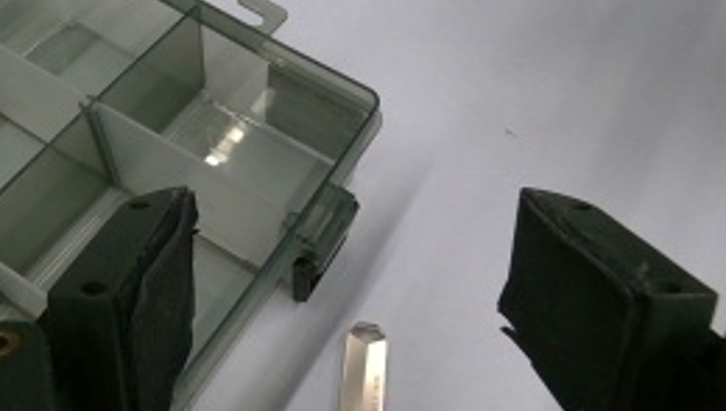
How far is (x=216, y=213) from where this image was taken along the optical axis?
6.62 inches

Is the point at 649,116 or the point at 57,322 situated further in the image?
the point at 649,116

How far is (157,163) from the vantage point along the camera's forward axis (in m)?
0.164

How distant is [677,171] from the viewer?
23.7cm

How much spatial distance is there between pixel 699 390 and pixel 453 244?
129 mm

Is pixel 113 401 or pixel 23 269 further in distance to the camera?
pixel 23 269

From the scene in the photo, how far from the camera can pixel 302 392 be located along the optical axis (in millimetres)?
169

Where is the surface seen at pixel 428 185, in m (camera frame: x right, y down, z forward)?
(0.022, -0.007, 0.213)

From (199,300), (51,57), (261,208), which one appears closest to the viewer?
(261,208)

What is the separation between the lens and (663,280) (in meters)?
0.076

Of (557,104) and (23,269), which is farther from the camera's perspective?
(557,104)

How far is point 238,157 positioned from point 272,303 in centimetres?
5.3

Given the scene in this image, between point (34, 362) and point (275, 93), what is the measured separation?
0.464 ft

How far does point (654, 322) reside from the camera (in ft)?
0.242

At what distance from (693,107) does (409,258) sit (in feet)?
0.470

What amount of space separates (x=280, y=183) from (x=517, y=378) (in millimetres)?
97

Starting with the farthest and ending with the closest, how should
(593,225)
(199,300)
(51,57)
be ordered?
(51,57), (199,300), (593,225)

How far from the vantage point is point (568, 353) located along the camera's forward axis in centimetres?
8.7

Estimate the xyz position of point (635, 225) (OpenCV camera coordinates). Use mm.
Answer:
(95, 7, 220)

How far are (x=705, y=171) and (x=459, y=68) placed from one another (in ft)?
0.329

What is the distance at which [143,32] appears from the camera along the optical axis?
0.663ft

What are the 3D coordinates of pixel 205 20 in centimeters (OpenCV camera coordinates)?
(-4.9, -5.6, 18.4)

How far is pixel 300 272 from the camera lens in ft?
0.537
